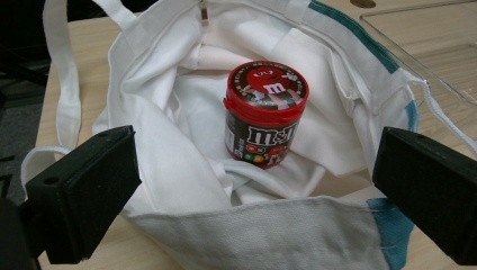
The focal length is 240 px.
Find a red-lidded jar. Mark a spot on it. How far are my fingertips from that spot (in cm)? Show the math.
Where the fingertips would meet: at (260, 149), depth ≈ 11.2 cm
Red-lidded jar: at (266, 113), depth ≈ 17.3 cm
Forward = object depth - fingertip depth = 17.3 - 11.2 = 6.1 cm
Right of the fingertips ≈ 1.0 cm
Down from the fingertips ≈ -2.2 cm
Total distance = √(forward² + right² + down²) = √(6.1² + 1.0² + (-2.2)²) = 6.6 cm
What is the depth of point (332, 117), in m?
0.251
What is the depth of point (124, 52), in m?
0.217
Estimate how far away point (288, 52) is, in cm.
27.5
